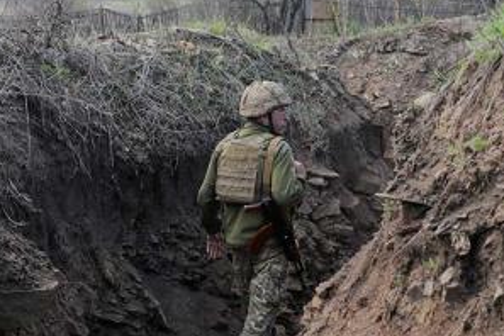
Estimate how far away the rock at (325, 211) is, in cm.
1112.5
